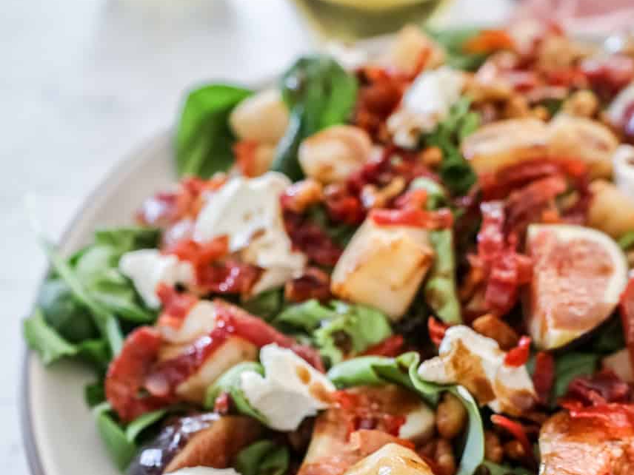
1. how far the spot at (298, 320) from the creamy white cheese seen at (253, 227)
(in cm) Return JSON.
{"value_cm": 3}
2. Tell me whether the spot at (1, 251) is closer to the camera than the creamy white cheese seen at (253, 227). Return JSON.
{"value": false}
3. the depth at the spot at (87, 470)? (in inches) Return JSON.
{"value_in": 17}
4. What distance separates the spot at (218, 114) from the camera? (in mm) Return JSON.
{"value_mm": 548}
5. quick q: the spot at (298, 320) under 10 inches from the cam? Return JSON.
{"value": false}
